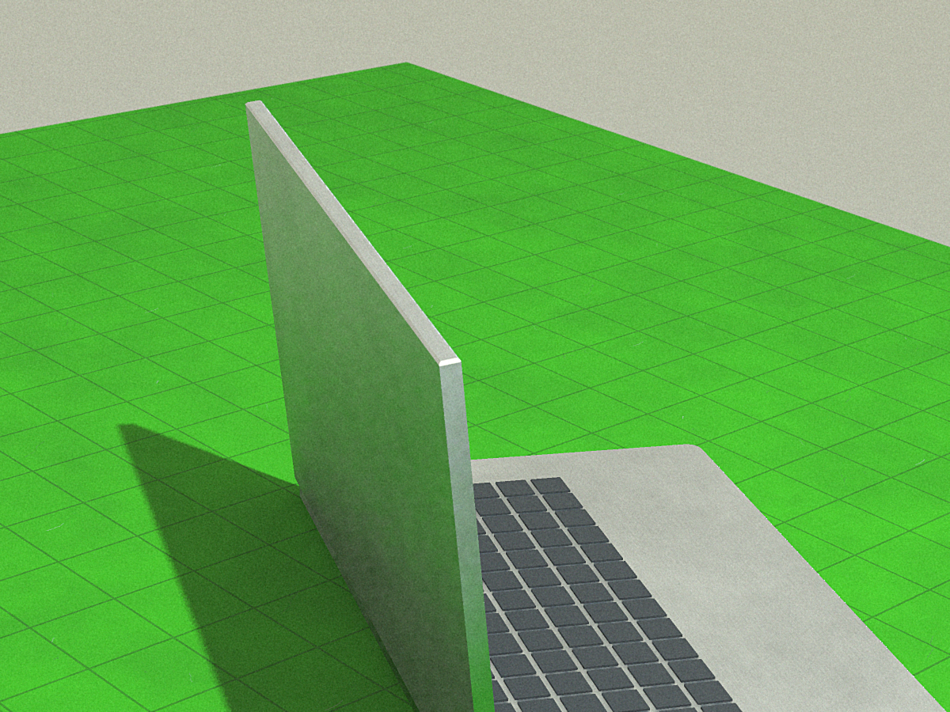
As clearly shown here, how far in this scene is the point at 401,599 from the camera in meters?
0.942

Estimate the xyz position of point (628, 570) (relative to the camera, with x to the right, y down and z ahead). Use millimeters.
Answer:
(73, 102, 1075)

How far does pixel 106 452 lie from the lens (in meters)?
1.191

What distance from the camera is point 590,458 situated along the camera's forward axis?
1.194 m

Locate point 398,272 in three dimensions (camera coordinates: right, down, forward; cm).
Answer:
(-5.0, -5.4, 147.5)

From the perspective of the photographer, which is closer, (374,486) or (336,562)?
(374,486)

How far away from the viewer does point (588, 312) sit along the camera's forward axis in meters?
1.429

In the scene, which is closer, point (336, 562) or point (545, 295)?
point (336, 562)

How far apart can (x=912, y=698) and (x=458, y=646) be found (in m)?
0.239

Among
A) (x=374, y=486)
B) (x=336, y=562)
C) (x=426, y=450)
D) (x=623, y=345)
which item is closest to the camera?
(x=426, y=450)

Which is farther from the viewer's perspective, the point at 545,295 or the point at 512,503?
the point at 545,295

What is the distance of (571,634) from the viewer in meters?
1.014

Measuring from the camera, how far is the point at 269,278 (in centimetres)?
110.9

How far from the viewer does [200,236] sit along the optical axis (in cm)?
151.6

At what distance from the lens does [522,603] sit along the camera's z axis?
1.038 m

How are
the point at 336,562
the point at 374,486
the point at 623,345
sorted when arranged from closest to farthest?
1. the point at 374,486
2. the point at 336,562
3. the point at 623,345

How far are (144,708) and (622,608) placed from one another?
226 mm

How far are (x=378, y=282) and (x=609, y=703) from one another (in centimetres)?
22.3

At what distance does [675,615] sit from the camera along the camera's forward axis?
1038 millimetres

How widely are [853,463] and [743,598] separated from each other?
0.204 metres

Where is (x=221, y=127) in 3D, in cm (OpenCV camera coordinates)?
(-19.6, -17.7, 175.1)

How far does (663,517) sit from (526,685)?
18.8 centimetres

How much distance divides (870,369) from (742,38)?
3.502 meters
